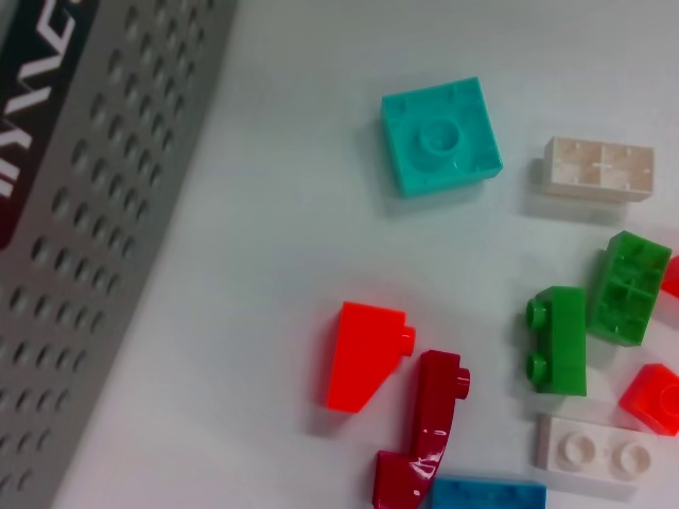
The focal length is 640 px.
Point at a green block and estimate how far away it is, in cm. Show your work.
Position in the image: (555, 368)
Edge pixels: (556, 286), (556, 393)
Span in the image = 393 - 286 = 107 px
Physical span ≈ 3.1 cm
Depth = focal length · physical span / span in the image = 640 · 3.1 / 107 = 18.5 cm
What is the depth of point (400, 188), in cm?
20.7
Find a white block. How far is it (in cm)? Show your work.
Position in the image: (590, 170)
Edge pixels: (544, 165), (653, 177)
Span in the image = √((653 - 544)² + (177 - 165)²) = 110 px
Physical span ≈ 3.2 cm
Depth = focal length · physical span / span in the image = 640 · 3.2 / 110 = 18.6 cm
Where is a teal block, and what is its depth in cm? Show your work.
Position in the image: (441, 143)
Edge pixels: (389, 148), (492, 126)
Span in the image = √((492 - 389)² + (148 - 126)²) = 105 px
Physical span ≈ 3.3 cm
Depth = focal length · physical span / span in the image = 640 · 3.3 / 105 = 20.1 cm
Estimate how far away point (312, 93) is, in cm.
21.6
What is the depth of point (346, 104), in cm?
21.6
